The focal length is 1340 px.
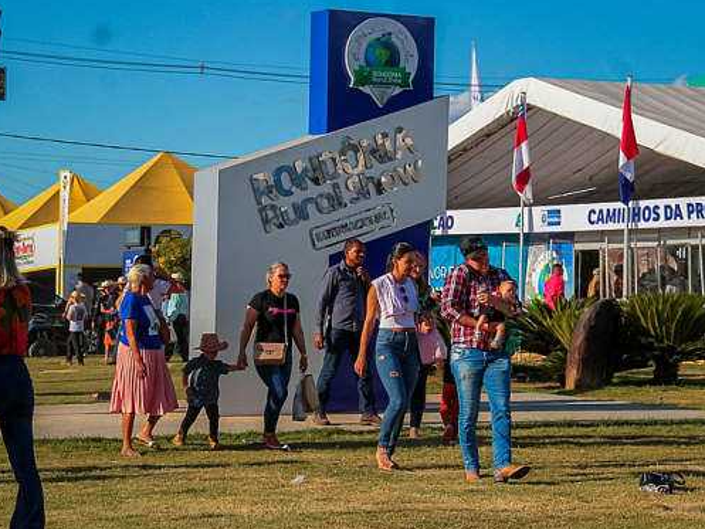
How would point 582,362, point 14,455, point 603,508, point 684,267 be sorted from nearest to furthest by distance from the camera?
1. point 14,455
2. point 603,508
3. point 582,362
4. point 684,267

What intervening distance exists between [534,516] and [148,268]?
461cm

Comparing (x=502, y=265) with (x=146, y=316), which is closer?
(x=146, y=316)

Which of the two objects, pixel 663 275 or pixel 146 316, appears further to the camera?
pixel 663 275

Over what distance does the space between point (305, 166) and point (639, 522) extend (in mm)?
7981

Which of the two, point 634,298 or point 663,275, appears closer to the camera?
point 634,298

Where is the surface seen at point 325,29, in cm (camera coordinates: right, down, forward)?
(-31, -268, 1520)

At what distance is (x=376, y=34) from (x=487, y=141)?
67.0 feet

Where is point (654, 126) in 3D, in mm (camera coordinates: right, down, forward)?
(7155, -3258, 31650)

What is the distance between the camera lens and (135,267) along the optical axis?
11.3 metres

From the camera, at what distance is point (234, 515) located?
804cm

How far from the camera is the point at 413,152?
51.8 ft

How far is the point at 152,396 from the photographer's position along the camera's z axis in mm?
11344

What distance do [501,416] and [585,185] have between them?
30.1 m

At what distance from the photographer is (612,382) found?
19.9m

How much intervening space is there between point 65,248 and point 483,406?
34.9 metres

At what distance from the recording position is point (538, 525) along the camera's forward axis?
7.65 m

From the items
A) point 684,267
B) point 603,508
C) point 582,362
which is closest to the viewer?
point 603,508

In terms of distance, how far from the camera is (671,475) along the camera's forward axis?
9.44m

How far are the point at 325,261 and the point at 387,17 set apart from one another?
296 centimetres

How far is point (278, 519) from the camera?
25.8ft

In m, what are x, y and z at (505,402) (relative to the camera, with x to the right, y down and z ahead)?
(1.06, 0.96, 9.31)

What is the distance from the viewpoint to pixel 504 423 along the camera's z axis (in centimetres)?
939
